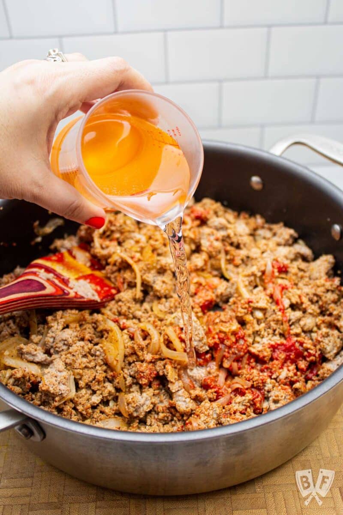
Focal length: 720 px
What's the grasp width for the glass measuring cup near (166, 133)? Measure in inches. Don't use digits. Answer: three inches
